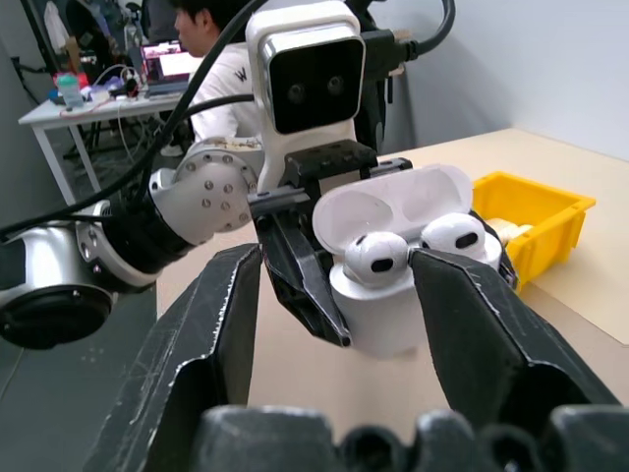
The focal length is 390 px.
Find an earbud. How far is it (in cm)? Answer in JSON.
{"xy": [376, 258], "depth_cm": 11.1}
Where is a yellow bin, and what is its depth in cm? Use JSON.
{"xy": [507, 197], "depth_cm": 48.4}
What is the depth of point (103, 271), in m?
0.255
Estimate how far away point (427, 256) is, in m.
0.094
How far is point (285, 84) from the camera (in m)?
0.156
